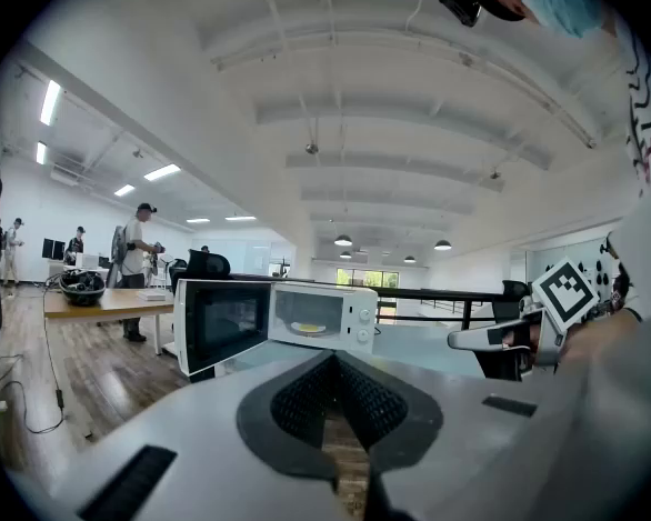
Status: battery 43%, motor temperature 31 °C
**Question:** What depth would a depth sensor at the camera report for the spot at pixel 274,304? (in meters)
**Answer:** 0.68 meters

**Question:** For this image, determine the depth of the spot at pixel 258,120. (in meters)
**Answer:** 2.35 meters

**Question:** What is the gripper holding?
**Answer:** The gripper isn't holding anything; there is nothing between its jaws.

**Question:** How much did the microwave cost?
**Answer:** I can't tell the microwave's price from a photo.

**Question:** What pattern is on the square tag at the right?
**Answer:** It has a blocky black-and-white pattern with a black border.

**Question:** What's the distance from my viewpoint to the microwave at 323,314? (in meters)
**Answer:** 0.90 meters

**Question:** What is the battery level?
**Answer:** The battery level is 43%.

